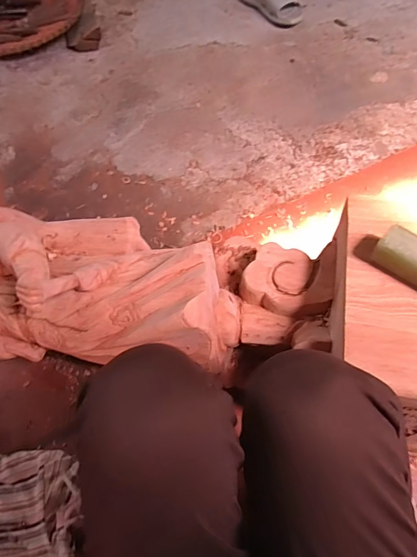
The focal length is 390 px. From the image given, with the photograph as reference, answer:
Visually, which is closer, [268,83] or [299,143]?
[299,143]

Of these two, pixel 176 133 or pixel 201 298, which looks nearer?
pixel 201 298

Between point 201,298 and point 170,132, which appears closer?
point 201,298

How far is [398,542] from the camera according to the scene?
0.29 metres

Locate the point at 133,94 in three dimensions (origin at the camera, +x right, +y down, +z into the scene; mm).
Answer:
(-222, -541, 1153)

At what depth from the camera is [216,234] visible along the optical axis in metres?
0.88

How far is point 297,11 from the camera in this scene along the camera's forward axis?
4.264 ft

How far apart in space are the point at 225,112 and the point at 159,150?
0.727 feet

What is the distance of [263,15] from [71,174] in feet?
2.82

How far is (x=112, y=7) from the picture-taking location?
4.749ft

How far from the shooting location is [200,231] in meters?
0.88

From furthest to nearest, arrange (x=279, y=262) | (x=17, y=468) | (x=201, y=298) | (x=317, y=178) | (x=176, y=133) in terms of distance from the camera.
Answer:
(x=176, y=133) > (x=317, y=178) > (x=17, y=468) > (x=279, y=262) > (x=201, y=298)

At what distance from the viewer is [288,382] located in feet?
0.97

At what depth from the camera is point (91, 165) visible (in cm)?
101.1

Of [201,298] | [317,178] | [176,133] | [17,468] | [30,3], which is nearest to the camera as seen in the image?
[201,298]

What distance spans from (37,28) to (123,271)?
1.15 meters

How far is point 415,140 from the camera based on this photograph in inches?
40.21

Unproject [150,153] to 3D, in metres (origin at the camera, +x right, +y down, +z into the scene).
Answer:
(-0.153, -0.325, 1.020)

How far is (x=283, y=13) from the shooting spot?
1.28 meters

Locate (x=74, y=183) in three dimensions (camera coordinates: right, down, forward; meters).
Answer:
(-0.340, -0.240, 0.986)

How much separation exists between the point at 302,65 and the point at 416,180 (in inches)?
19.86

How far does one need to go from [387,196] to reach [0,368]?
922mm

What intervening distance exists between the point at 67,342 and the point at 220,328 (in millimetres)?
236
